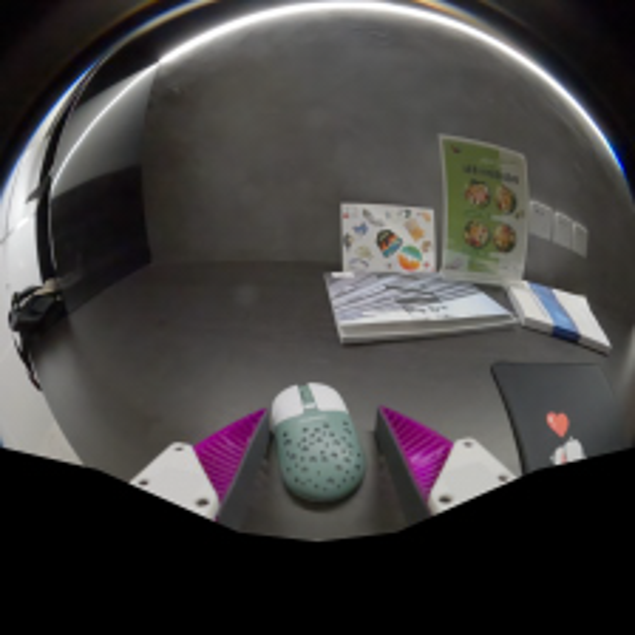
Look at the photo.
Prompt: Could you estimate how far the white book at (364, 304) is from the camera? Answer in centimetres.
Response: 36.8cm

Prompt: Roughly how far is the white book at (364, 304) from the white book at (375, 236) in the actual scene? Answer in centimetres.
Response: 20.6cm

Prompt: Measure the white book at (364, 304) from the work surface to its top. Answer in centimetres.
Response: 2.3cm

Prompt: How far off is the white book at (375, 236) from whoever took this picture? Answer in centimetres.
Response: 49.8cm

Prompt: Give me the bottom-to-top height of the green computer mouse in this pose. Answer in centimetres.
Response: 4.5cm

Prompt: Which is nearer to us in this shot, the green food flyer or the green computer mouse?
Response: The green computer mouse

